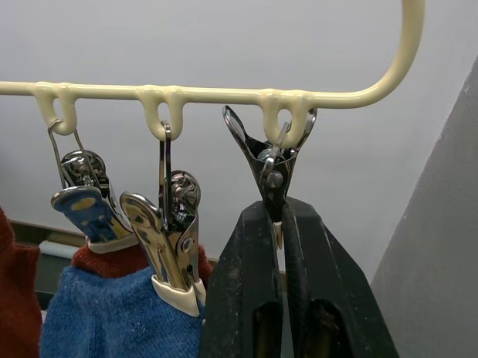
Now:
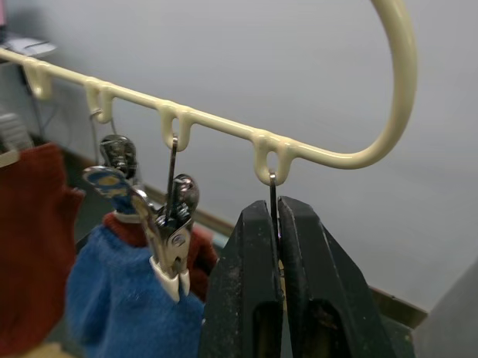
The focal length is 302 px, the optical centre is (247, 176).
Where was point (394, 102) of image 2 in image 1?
moved
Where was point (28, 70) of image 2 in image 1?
out of view
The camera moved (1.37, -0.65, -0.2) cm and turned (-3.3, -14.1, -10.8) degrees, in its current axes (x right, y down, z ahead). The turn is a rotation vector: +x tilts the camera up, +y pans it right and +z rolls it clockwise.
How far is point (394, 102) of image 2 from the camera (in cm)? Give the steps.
Same point in image 1: it moved, so can't triangulate
Estimated depth: about 9.2 cm
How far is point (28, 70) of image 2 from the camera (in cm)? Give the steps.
Same point in image 1: out of view, so can't triangulate
Estimated depth: about 16.2 cm
